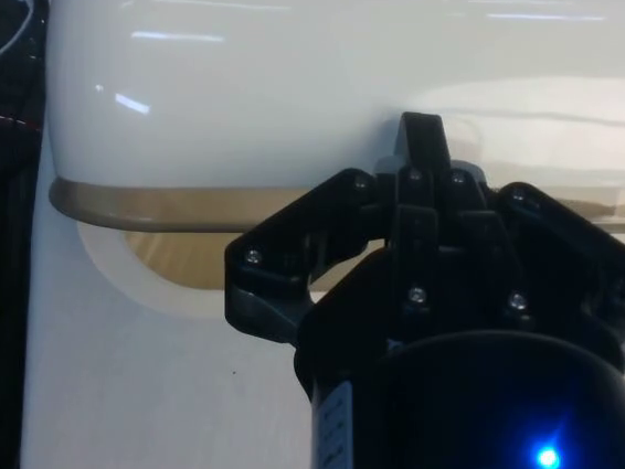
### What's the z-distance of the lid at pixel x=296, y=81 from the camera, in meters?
0.268 m

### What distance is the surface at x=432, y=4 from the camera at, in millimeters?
266 mm

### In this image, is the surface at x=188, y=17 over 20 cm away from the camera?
Yes

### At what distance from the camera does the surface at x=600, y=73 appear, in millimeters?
278 mm

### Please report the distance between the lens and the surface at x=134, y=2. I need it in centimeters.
26.8 cm

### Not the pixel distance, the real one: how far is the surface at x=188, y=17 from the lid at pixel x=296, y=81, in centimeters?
4.9 cm

